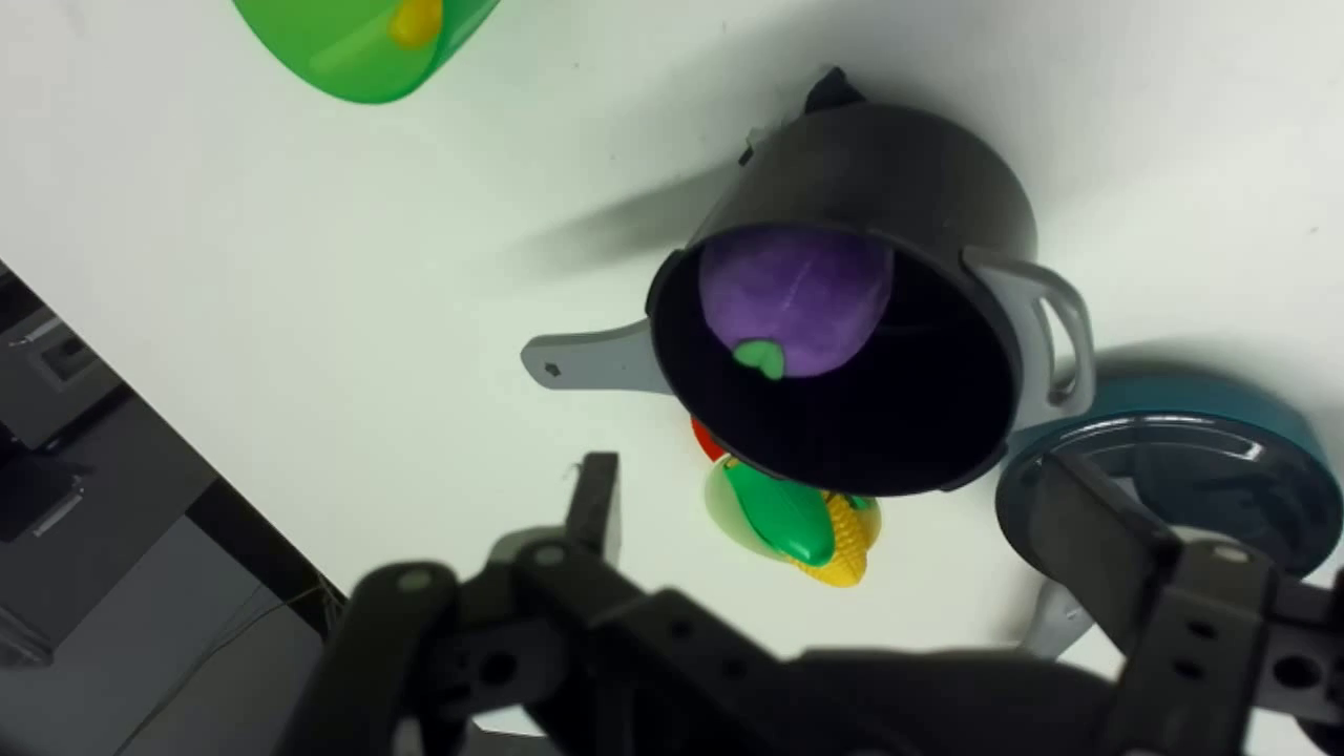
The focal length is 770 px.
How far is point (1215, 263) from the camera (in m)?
0.260
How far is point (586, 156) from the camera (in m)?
0.318
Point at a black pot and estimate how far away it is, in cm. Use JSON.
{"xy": [879, 428], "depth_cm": 27.2}
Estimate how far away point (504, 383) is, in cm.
42.7
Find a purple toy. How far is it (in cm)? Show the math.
Pixel: (795, 281)
Edges: (701, 303), (886, 303)
Span in pixels = 886 - 701 = 185 px
Physical span: about 5.8 cm
Distance from the camera = focal length * physical span / span in pixels = 770 * 5.8 / 185 = 24.1 cm
